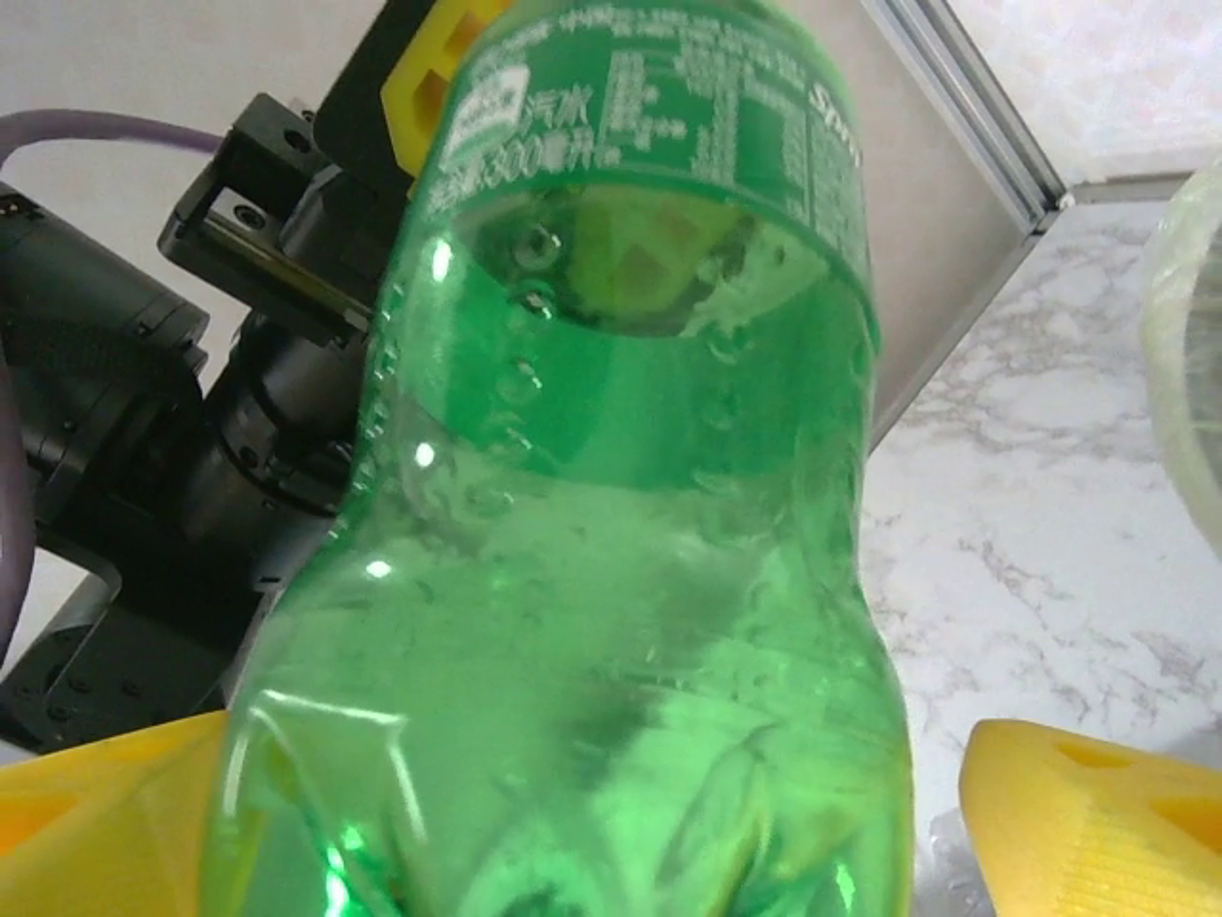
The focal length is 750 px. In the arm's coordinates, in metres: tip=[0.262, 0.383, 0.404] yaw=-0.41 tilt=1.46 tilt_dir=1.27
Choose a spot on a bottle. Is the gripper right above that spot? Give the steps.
Bottle: pixel (575, 677)
Spot straight below the gripper: below the picture
Error right in the picture ≈ 0.017 m
Error up in the picture ≈ -0.012 m, ignoring height (the point only appears above the landing spot because of the viewpoint)
Picture right, in the arm's axes = (cos(yaw), sin(yaw)) = (cos(-0.41), sin(-0.41)) = (0.917, -0.399)
Picture up, in the arm's axes = (-sin(yaw), cos(yaw)) = (0.399, 0.917)
Move = error right * picture right + error up * picture up = 0.017 * (0.917, -0.399) + (-0.012) * (0.399, 0.917) = (0.011, -0.018) m
Goal = tip + move = (0.262, 0.383) + (0.011, -0.018) = (0.273, 0.365) m
Distance to move = sqrt(0.011^2 + (-0.018)^2) = 0.021 m
Lined up (within 0.02 m)? 0.021 >= 0.02, so no
